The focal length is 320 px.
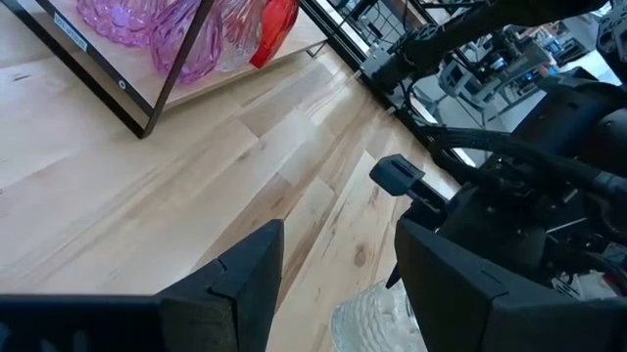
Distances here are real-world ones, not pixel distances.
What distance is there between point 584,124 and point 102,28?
37.5 centimetres

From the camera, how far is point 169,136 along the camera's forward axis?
0.32m

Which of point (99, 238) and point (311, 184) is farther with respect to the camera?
point (311, 184)

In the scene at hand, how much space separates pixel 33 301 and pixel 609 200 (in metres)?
0.23

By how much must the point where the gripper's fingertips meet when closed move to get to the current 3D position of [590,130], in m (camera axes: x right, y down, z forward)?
(0.161, -0.049, 0.086)

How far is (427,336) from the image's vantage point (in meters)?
0.08

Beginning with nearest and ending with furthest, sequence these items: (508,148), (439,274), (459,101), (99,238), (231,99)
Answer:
(439,274)
(508,148)
(99,238)
(231,99)
(459,101)

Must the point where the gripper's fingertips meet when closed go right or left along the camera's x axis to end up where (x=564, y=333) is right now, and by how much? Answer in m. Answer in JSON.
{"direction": "right", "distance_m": 0.025}

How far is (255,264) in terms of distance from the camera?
0.234 feet

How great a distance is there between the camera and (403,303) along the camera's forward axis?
0.28m

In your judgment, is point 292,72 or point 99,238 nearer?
point 99,238

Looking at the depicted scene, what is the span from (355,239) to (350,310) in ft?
0.39

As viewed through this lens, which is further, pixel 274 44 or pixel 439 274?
pixel 274 44

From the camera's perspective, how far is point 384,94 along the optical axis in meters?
0.69

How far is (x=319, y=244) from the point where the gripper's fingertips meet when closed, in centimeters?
27.3

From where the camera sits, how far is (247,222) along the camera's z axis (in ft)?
1.08

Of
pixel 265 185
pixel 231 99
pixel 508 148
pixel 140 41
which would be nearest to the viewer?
pixel 508 148

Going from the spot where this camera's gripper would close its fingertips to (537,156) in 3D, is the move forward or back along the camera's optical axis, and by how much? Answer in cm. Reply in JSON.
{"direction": "forward", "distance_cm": 9.6}

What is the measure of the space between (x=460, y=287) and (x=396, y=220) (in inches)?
17.64

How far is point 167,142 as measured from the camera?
0.32 metres

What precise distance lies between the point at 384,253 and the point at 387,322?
0.17 meters

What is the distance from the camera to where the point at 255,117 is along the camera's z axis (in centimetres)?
41.9

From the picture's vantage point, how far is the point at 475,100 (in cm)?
296.5

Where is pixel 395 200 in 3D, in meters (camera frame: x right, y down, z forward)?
(0.134, 0.037, 0.532)

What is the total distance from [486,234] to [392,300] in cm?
11.8

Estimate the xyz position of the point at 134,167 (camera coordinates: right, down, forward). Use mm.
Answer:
(-163, -10, 284)

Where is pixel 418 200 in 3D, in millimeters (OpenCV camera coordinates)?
(82, 18, 250)
